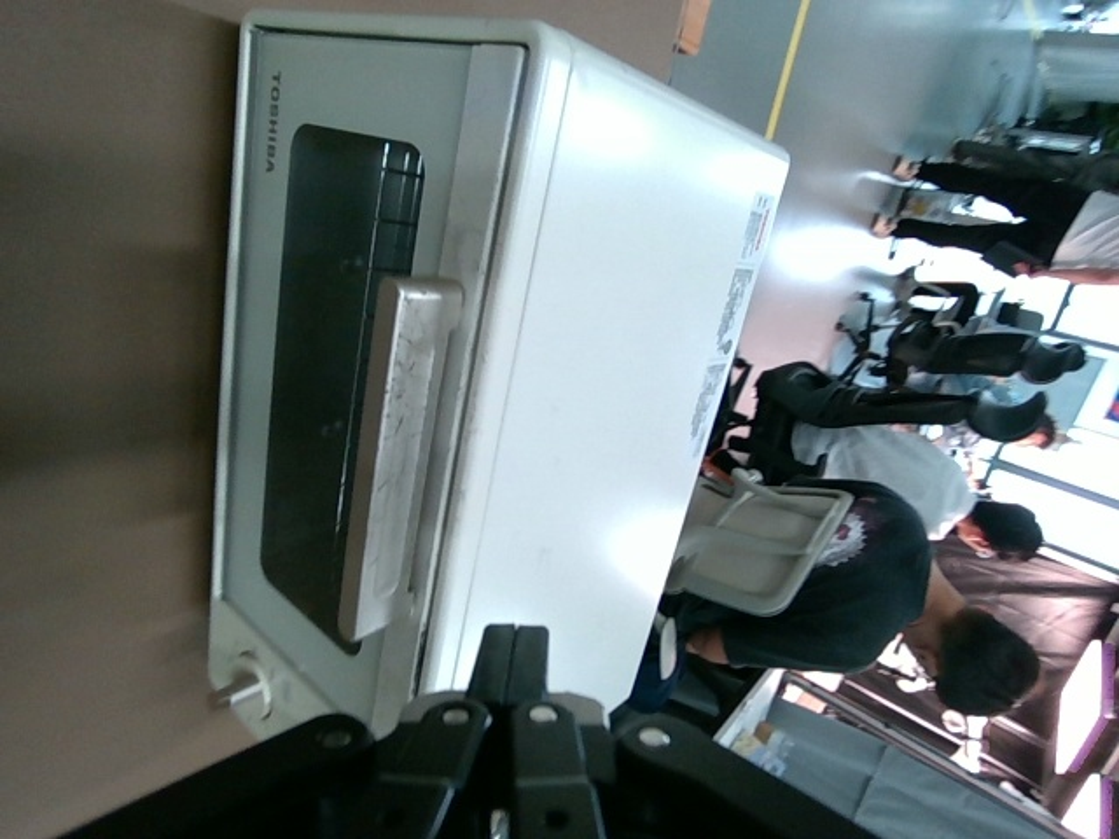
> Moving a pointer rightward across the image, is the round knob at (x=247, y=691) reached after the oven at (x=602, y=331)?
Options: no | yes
no
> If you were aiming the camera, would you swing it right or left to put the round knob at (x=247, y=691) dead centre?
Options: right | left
left
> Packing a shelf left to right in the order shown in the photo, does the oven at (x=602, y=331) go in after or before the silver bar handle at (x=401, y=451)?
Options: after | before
after
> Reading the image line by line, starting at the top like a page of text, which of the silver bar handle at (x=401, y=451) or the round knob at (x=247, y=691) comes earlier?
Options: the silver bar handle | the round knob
the silver bar handle
